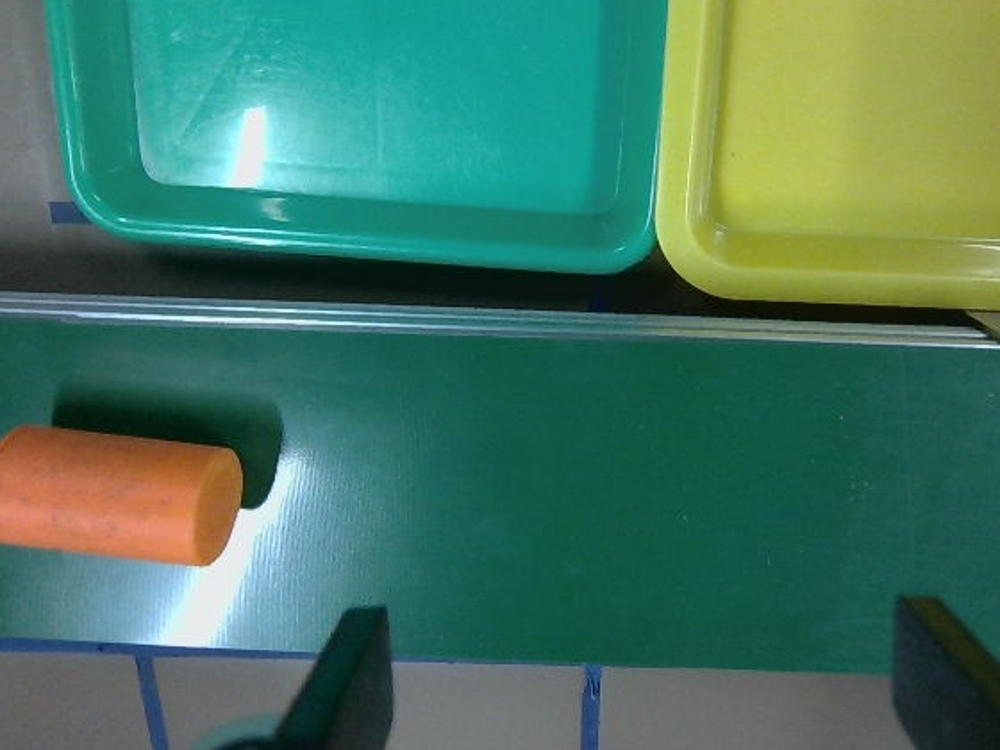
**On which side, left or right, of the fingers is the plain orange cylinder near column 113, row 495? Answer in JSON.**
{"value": "left"}

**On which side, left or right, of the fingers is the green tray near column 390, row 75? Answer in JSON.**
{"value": "left"}

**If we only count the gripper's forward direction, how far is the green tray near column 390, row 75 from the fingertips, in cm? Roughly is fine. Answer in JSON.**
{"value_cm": 21}

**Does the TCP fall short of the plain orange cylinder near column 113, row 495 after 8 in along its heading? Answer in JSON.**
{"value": false}

